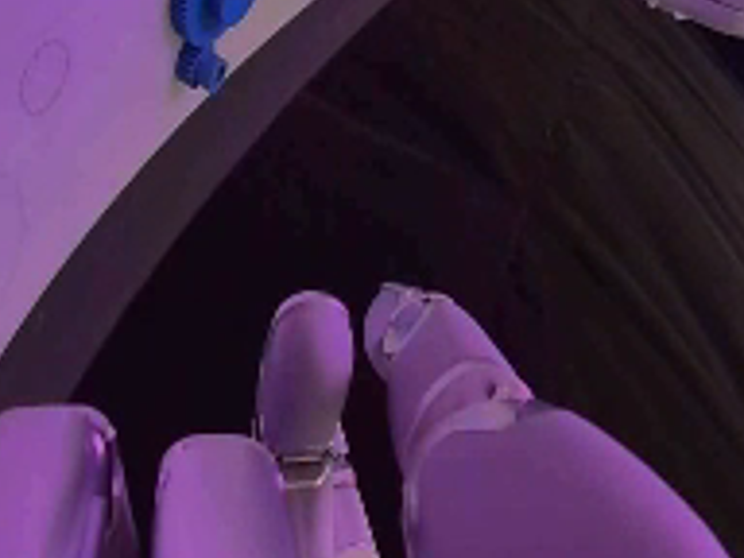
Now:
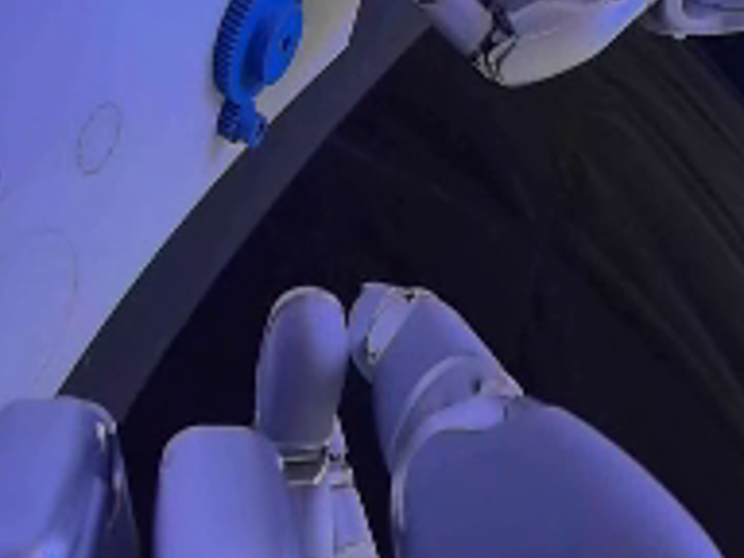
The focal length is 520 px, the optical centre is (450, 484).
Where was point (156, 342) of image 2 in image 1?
[117, 298]
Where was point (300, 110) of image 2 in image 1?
[267, 59]
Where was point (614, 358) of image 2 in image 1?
[593, 327]
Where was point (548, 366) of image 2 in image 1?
[526, 336]
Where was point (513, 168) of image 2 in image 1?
[494, 133]
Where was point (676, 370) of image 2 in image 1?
[656, 341]
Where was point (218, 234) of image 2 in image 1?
[182, 187]
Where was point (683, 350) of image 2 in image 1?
[665, 322]
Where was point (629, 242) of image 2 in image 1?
[612, 211]
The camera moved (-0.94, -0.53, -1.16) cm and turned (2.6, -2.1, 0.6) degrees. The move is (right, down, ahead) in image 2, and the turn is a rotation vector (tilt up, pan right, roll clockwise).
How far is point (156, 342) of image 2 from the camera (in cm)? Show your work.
In image 1: (117, 298)
Lens distortion: too large to triangulate
Depth: about 32.1 cm
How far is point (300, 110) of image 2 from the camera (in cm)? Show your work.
In image 1: (267, 59)
Lens distortion: too large to triangulate
Depth: about 35.0 cm
